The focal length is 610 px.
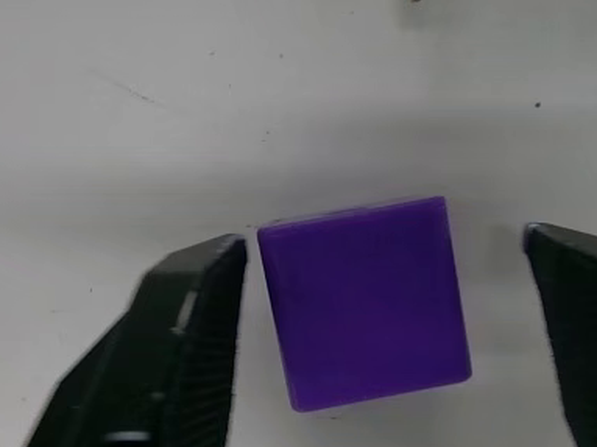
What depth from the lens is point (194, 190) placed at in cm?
11.3

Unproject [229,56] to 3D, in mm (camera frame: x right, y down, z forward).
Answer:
(-13, -31, 112)

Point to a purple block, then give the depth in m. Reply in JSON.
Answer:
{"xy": [367, 299], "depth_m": 0.095}

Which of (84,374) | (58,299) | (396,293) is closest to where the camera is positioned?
(84,374)

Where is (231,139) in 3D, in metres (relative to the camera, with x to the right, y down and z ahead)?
(-0.012, -0.016, 0.113)

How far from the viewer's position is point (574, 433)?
8.9 cm

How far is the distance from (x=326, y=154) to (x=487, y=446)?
5.8cm

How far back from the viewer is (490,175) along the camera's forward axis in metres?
0.112

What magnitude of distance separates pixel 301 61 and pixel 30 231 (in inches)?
2.32

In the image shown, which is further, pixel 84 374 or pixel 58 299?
pixel 58 299

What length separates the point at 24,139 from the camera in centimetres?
11.4

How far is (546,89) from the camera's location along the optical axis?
4.41 inches

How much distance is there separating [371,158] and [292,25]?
0.094ft

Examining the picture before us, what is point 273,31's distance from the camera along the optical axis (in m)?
0.112

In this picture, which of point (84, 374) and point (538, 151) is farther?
point (538, 151)

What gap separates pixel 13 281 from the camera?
114 mm

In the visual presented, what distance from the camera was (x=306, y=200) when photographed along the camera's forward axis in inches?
4.43

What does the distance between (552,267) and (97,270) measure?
0.263 ft
